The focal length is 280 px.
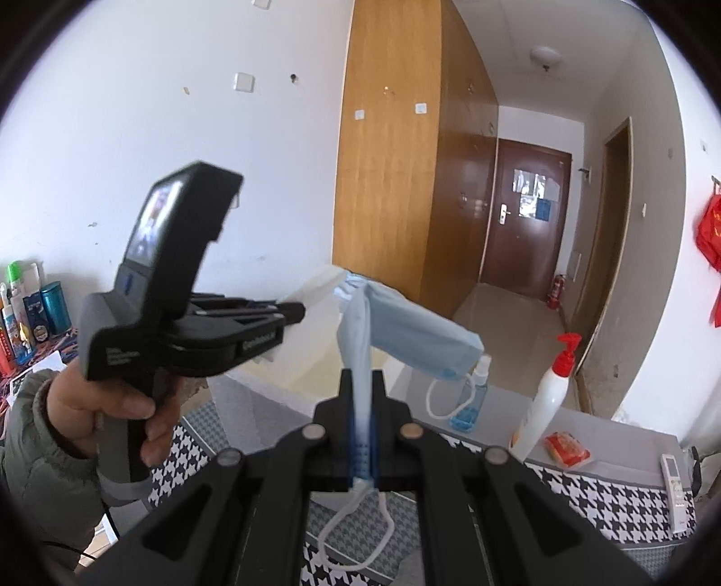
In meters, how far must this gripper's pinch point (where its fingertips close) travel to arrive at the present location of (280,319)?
0.068

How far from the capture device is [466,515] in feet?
0.145

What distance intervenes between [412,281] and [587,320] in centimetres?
203.5

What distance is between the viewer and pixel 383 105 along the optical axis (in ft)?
3.901

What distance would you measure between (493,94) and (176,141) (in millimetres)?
3203

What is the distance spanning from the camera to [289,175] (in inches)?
47.39

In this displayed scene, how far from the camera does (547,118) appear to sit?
233.4cm

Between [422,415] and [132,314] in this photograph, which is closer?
[132,314]

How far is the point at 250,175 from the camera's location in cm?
102.9

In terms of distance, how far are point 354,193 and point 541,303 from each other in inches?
116.29

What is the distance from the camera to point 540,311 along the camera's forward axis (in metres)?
2.819

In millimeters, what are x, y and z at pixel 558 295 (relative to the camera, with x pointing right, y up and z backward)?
(2508, 134, -2856)

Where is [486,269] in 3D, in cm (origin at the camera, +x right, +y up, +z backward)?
(172.8, 51.2, -351.4)

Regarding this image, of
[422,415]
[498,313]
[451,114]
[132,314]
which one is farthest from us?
[498,313]

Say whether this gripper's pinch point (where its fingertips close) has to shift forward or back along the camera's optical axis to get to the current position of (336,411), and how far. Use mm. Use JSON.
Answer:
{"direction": "back", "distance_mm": 40}

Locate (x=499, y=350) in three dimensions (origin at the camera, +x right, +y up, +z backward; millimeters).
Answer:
(1119, -361, -2025)

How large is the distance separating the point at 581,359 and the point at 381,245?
5.731 feet

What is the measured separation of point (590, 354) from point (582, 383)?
229 mm

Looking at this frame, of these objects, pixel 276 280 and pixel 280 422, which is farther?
pixel 276 280

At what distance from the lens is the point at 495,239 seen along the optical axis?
10.907ft

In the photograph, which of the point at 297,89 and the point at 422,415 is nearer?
the point at 422,415

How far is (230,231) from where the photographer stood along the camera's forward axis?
41.01 inches

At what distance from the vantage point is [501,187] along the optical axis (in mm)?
3046

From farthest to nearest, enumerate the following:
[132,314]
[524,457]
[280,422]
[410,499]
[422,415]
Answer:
1. [422,415]
2. [524,457]
3. [410,499]
4. [280,422]
5. [132,314]

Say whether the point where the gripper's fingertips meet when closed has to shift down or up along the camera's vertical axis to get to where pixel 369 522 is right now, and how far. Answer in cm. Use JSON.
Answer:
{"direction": "down", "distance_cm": 20.6}

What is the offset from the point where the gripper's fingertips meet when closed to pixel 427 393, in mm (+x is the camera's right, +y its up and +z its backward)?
(111, -110, -311)

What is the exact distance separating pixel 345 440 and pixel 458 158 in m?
1.801
